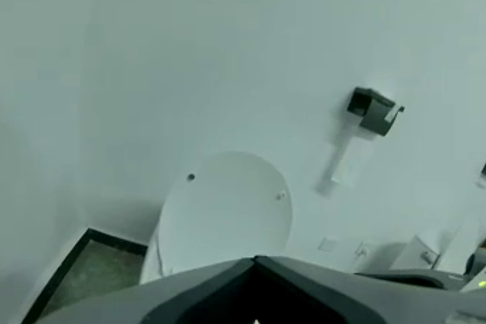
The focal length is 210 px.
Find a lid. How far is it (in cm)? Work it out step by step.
Location: (225, 210)
Edges: (160, 220), (290, 196)
Span in the image = √((290 - 160)² + (220 - 196)²) = 132 px
Real span ≈ 35.6 cm
Distance from the camera = focal length × real span / span in the image = 210 × 35.6 / 132 = 56.6 cm
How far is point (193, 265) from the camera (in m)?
0.578
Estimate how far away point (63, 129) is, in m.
0.646
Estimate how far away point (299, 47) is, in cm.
66.7
